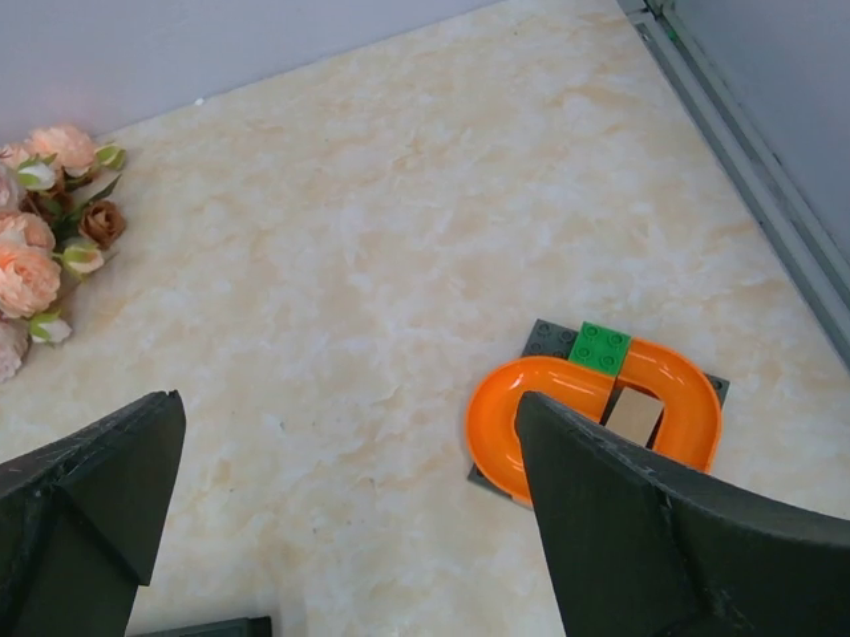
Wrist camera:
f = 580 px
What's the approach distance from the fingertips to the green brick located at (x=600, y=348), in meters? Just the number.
0.148
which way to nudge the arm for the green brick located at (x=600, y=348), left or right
right
